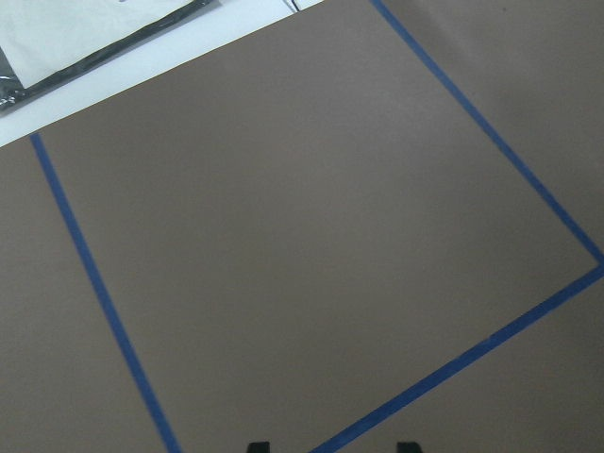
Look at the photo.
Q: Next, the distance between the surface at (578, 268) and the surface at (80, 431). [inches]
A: 17.4 inches
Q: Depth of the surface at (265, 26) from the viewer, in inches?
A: 19.4 inches
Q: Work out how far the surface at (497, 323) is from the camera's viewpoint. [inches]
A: 14.7 inches
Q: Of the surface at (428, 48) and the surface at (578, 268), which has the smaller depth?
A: the surface at (578, 268)
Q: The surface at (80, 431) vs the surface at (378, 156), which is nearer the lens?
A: the surface at (80, 431)
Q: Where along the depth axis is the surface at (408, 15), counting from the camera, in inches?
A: 19.5 inches
